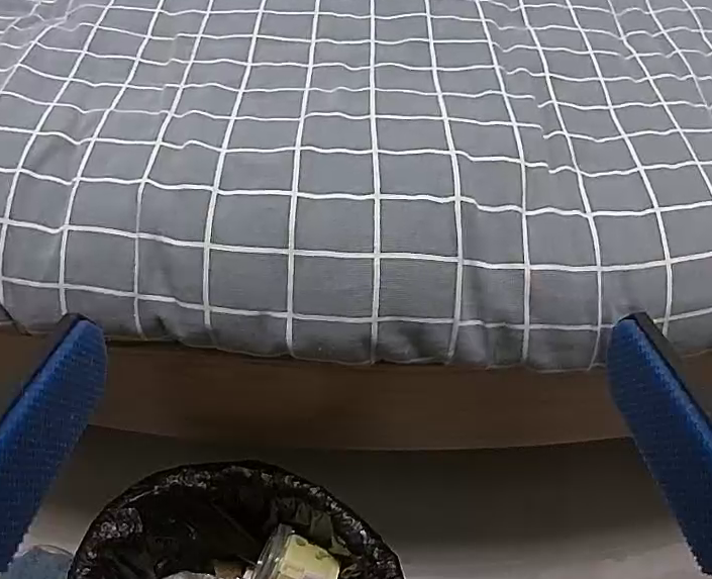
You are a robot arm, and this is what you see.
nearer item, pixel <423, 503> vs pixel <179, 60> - pixel <179, 60>
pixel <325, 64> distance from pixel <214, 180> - 0.153 metres
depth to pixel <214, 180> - 0.373 metres
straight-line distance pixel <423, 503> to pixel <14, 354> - 0.526 metres
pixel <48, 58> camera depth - 0.445 metres
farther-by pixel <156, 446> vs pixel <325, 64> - 0.339 metres
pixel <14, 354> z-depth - 0.452 metres
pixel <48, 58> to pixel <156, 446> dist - 0.535 metres
